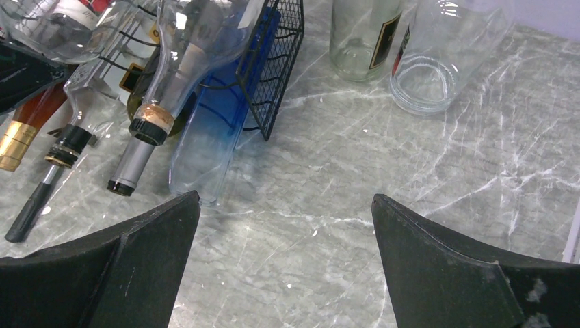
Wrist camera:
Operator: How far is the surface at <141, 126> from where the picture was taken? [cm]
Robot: 23.2 centimeters
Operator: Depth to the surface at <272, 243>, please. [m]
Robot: 0.362 meters
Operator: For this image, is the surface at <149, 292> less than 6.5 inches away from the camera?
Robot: Yes
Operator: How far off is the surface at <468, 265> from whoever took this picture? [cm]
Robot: 6.5 centimeters
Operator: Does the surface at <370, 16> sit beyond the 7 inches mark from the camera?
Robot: Yes
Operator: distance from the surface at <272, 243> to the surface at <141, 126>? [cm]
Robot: 20.5 centimeters
